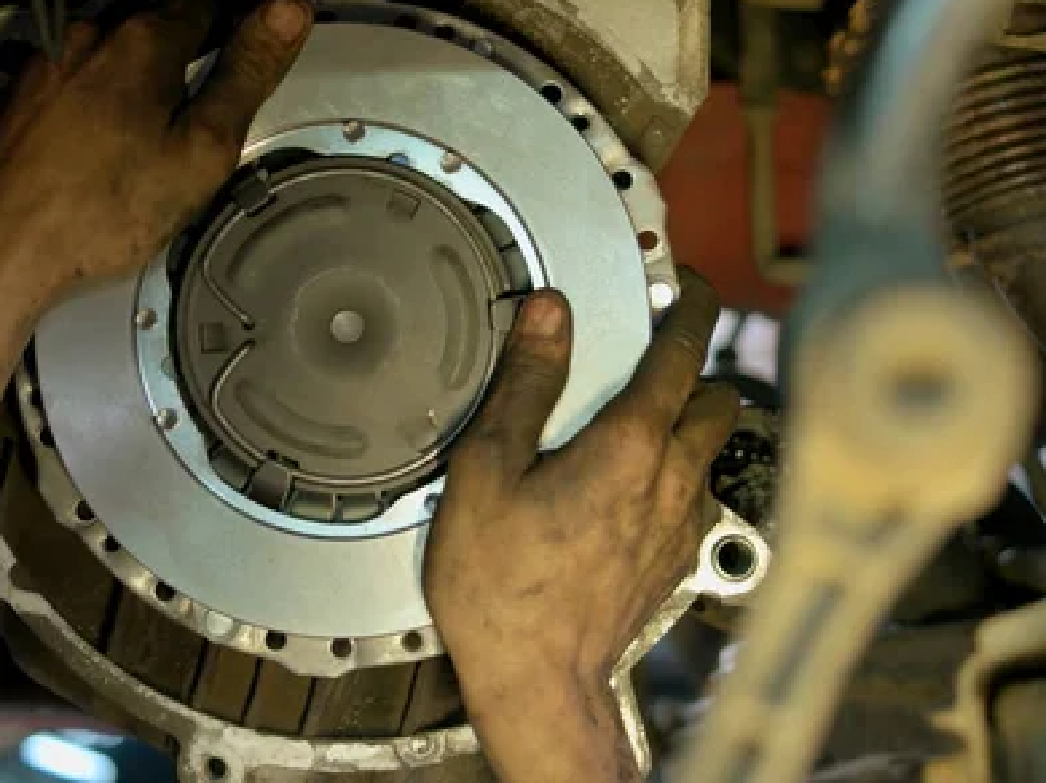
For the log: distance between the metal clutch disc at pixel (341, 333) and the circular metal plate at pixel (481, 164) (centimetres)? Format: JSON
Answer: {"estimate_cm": 7.9}
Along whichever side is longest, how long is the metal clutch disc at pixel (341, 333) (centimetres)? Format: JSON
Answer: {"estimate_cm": 23.9}
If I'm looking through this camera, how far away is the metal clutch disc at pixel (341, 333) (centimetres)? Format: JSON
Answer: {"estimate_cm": 90.8}
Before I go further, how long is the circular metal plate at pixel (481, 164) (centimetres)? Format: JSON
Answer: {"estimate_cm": 23.8}
